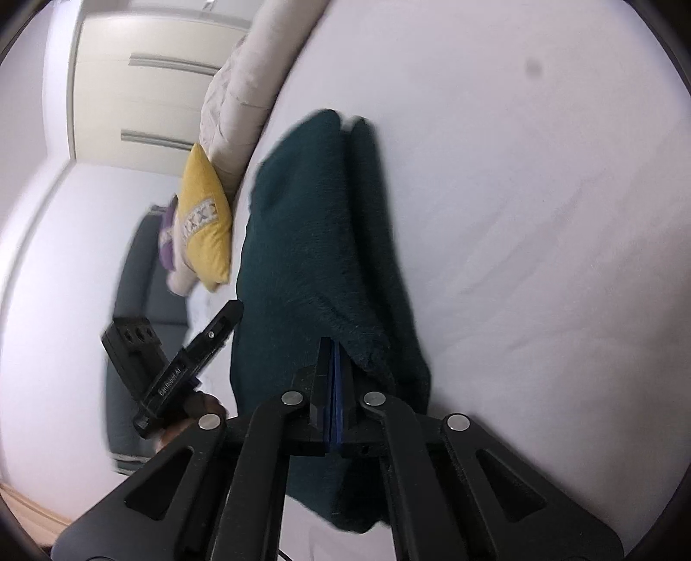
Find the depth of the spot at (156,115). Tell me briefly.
I'd estimate 1511 mm.
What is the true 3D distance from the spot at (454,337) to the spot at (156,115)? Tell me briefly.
~2504 mm
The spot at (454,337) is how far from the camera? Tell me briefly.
Maybe 97 mm.
